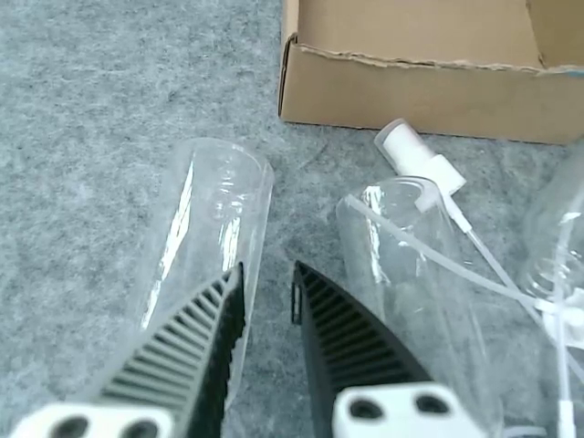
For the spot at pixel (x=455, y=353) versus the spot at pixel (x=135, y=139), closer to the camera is the spot at pixel (x=455, y=353).
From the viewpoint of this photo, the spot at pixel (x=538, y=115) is 0.202 m away.
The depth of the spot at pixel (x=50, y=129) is 0.210 m.
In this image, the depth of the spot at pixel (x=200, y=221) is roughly 0.183 m.
